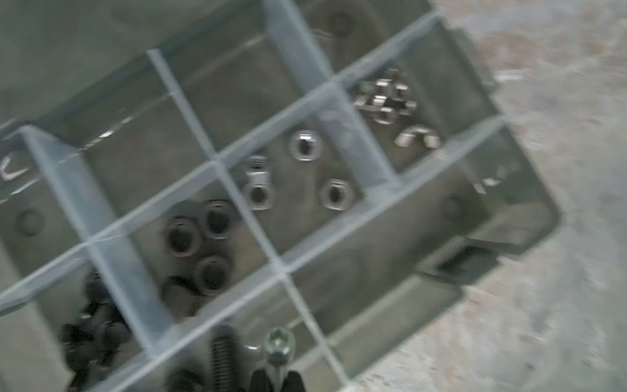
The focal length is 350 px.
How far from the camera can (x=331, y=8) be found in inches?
9.45

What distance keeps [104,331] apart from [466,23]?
12.14 inches

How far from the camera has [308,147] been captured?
232 millimetres

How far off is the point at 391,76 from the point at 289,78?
0.070m

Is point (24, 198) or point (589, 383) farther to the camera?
point (589, 383)

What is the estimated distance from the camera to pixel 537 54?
26.7 cm

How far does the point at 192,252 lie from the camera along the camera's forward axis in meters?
0.207

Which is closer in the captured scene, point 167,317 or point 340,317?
point 167,317

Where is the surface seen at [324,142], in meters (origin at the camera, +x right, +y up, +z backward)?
(0.006, 0.034, -0.234)

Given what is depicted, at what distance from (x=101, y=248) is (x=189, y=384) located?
3.68 inches

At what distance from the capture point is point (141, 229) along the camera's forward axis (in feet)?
0.690

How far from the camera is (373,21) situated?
0.804 ft

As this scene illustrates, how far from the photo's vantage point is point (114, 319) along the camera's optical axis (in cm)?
20.3

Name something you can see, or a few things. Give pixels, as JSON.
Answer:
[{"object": "thin silver screw", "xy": [278, 345]}]

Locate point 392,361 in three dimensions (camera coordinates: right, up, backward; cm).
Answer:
(5.1, -10.3, -24.6)

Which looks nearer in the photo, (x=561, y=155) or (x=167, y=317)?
(x=167, y=317)

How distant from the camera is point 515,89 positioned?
263 mm

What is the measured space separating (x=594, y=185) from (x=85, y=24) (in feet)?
1.194
